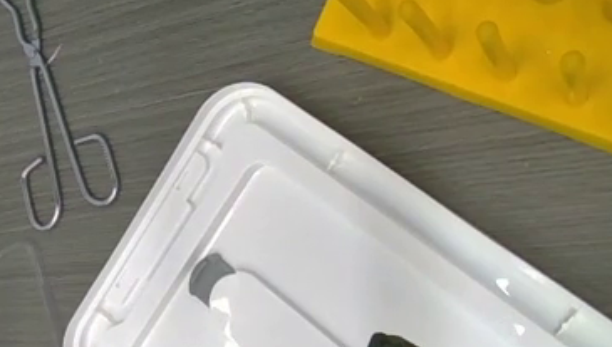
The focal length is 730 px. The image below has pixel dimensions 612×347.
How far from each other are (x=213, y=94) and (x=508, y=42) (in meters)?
0.161

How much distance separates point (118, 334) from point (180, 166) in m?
0.111

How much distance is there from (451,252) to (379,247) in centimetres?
3.6

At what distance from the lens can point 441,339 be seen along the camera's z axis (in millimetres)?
368

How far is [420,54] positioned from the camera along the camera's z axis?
378 mm

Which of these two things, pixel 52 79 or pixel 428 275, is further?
pixel 52 79

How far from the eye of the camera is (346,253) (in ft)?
1.280

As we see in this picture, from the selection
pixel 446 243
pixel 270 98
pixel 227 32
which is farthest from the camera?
pixel 227 32

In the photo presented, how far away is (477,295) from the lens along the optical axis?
0.364 m

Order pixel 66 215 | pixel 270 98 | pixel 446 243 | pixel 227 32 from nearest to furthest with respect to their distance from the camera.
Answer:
pixel 446 243
pixel 270 98
pixel 227 32
pixel 66 215

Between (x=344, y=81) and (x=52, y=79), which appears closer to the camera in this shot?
(x=344, y=81)

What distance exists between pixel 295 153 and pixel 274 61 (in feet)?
0.187

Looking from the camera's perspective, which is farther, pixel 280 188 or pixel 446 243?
pixel 280 188

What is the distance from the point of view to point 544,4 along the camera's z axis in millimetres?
358

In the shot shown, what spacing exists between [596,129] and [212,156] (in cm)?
19.2

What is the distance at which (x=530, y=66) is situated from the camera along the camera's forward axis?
359mm

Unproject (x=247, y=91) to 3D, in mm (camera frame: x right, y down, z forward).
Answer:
(-34, -45, 409)

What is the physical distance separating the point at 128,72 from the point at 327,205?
0.158 m

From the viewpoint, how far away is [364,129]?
398mm

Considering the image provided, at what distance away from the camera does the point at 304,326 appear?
0.393 m

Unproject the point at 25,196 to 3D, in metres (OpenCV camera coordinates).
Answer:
(-0.191, 0.014, 0.474)

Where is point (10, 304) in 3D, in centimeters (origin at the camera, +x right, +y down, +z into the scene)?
(-20.4, 8.9, 47.2)

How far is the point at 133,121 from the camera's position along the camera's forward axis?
45.1cm
